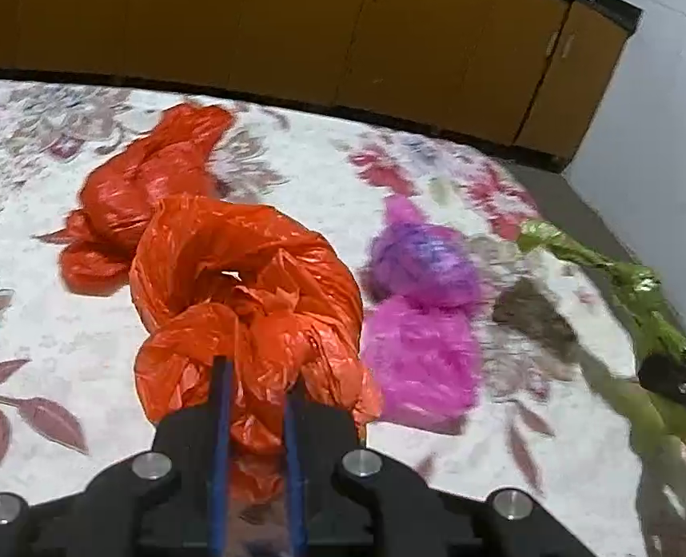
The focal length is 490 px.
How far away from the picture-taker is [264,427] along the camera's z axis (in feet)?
0.354

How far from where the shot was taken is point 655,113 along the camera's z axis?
62.25 inches

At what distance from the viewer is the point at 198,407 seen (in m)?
0.095

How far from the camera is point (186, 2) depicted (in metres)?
1.285

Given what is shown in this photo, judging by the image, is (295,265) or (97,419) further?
(97,419)

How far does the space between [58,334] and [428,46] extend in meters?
1.667

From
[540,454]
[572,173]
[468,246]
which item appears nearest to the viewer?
[540,454]

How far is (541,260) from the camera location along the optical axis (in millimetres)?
367

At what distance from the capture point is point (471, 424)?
0.227m

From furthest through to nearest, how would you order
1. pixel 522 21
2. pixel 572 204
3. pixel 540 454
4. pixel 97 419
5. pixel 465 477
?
1. pixel 572 204
2. pixel 522 21
3. pixel 540 454
4. pixel 465 477
5. pixel 97 419

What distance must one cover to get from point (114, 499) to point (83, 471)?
0.109 m

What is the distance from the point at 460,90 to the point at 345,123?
147.7 centimetres

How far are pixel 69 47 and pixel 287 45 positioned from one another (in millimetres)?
720

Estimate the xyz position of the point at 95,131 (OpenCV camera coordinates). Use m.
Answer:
(-0.177, -0.107, 0.311)

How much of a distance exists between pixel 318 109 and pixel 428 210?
142.8 centimetres

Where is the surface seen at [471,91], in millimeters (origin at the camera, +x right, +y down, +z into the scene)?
(505, -689, 1720)

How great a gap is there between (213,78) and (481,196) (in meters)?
1.337

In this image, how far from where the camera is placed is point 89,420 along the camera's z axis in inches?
6.51

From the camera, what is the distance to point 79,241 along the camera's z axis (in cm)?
21.5

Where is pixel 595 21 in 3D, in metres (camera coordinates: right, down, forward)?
(1.063, -0.981, 1.587)

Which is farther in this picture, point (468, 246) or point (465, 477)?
point (468, 246)

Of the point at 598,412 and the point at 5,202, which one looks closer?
the point at 5,202

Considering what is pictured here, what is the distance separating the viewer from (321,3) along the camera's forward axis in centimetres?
139.1
